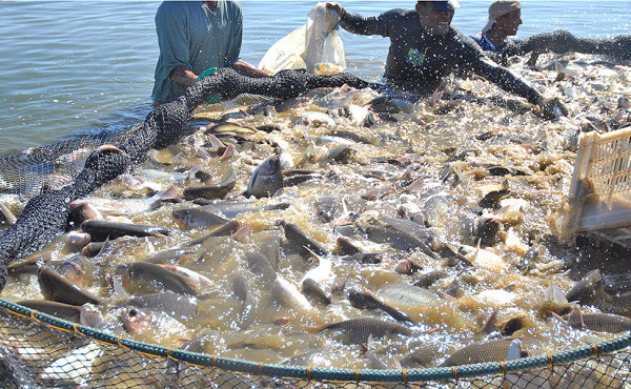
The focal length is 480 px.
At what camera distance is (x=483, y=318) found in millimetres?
2865

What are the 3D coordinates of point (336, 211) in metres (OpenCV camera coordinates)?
(0.17, 0.15, 4.04)

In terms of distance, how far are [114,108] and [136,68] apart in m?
2.51

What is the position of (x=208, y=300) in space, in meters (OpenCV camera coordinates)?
(-0.68, 0.68, 3.06)

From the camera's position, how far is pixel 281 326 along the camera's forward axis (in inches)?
111

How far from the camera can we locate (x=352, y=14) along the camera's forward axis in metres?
7.29

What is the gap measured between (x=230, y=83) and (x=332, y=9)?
213 centimetres

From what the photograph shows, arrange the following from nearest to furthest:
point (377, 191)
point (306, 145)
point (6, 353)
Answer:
point (6, 353), point (377, 191), point (306, 145)

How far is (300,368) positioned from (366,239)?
6.35ft

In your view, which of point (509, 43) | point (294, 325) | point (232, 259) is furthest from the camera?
point (509, 43)

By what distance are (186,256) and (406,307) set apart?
159 centimetres

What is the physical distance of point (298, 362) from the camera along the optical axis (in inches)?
96.3

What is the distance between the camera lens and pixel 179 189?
452 cm

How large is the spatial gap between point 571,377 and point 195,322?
2020 millimetres

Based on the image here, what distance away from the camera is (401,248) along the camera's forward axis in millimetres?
3578

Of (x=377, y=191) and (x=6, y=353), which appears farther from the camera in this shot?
(x=377, y=191)

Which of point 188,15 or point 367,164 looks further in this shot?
point 188,15

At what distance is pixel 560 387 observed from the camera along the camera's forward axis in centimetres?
215

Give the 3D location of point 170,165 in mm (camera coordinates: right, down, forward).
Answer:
(-1545, -309, 5105)

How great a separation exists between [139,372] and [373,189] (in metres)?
2.64

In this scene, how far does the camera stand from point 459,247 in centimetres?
355

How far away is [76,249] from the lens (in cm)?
361

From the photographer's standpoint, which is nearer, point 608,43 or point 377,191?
point 377,191
